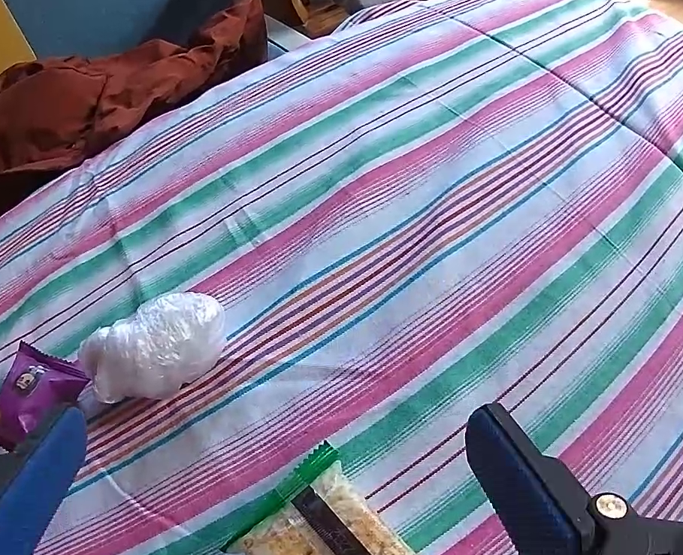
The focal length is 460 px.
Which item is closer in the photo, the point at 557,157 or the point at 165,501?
the point at 165,501

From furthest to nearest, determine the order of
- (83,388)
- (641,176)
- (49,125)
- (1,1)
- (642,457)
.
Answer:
1. (1,1)
2. (49,125)
3. (641,176)
4. (83,388)
5. (642,457)

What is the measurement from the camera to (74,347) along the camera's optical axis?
23.3 cm

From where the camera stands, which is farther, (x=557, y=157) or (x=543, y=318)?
(x=557, y=157)

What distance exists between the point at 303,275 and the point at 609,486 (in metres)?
0.181

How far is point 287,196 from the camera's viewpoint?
272mm

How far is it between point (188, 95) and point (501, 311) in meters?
0.368

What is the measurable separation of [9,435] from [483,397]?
232mm

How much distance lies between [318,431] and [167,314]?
8.4 centimetres

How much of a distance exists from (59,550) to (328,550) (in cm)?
13.9

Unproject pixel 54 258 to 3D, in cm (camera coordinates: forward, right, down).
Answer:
(27.0, -19.3, -1.3)

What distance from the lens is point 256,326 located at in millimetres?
225

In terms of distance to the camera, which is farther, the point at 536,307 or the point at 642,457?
the point at 536,307

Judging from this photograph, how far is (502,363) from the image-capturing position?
0.661ft

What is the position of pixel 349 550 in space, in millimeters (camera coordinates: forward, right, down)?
(147, 6, 99)

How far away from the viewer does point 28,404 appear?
18.3 centimetres

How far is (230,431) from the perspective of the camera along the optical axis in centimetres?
19.9

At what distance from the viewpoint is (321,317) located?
0.227 meters

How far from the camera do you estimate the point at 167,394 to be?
20.0 centimetres

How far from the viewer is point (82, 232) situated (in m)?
0.278

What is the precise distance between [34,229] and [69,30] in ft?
1.872

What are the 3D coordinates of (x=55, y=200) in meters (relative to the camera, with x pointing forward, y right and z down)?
(0.303, -0.218, -0.060)

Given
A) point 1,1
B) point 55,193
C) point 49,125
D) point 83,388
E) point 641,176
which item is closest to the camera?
point 83,388
